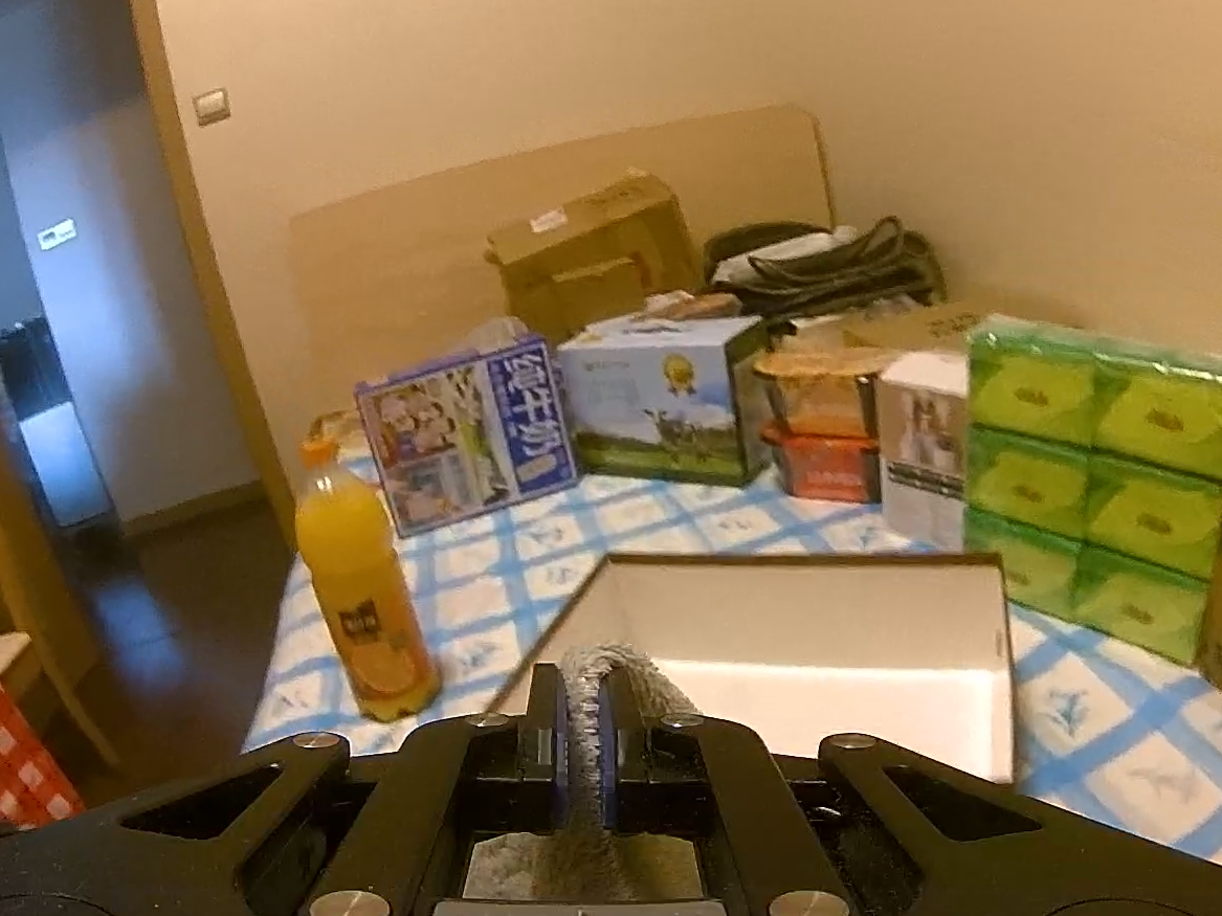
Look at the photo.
Which way should a virtual pan shift the view, right or left, so that the cloth at column 1124, row 734 drifts toward the edge?
Answer: left
If you guide a person facing the camera toward the orange juice bottle at column 345, row 531 by clock directions, with 12 straight ahead, is it closer to 9 o'clock or 3 o'clock?
Answer: 3 o'clock
